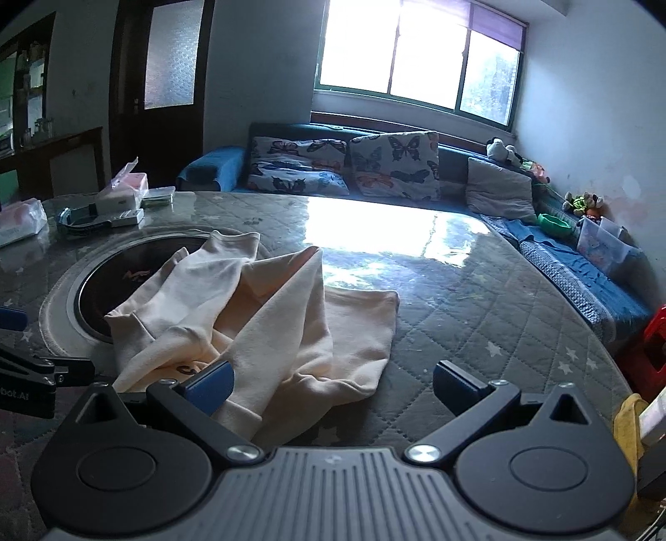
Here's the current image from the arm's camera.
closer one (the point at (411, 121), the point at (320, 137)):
the point at (320, 137)
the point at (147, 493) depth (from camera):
0.04 meters
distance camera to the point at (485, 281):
0.43 meters
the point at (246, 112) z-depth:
1.88 meters
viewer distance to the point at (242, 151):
1.78 meters
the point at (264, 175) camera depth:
1.69 meters
